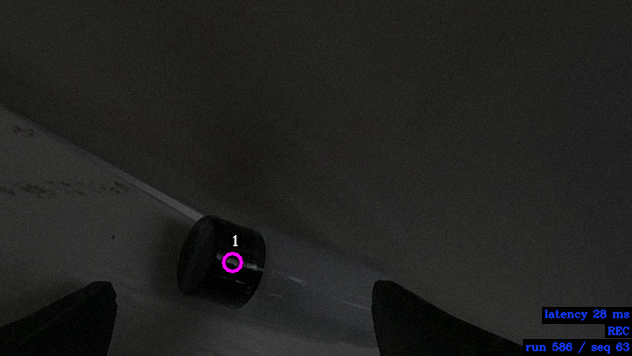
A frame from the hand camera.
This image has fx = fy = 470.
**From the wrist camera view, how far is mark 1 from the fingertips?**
1.4 centimeters

